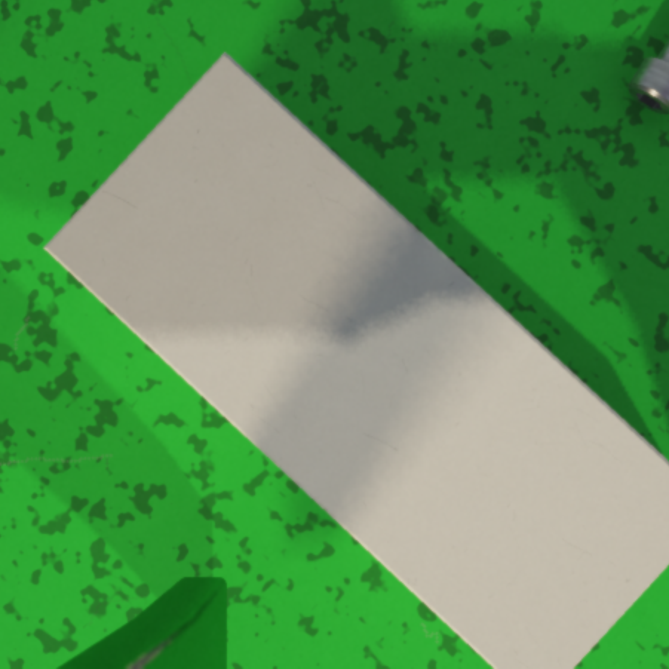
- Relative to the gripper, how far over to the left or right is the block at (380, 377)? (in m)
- 0.020 m left
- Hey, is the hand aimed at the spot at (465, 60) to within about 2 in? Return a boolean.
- False
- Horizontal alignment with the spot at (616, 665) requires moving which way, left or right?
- Right
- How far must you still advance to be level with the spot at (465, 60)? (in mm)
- 12 mm
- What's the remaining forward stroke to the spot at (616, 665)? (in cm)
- 1.2 cm
